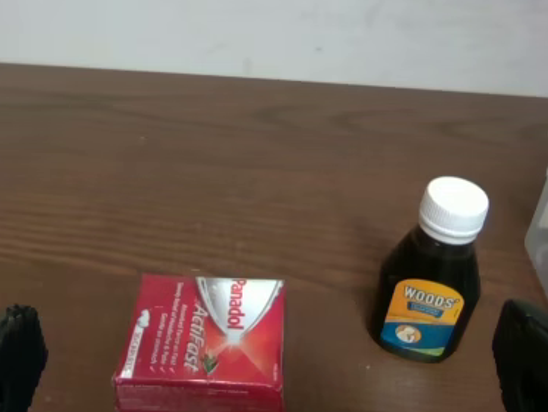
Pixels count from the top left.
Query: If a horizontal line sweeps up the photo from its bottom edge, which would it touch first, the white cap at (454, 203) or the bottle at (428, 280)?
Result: The bottle.
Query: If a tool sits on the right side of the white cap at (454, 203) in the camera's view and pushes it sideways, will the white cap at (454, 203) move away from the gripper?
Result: No.
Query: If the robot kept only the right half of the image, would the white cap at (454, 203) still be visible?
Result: Yes.
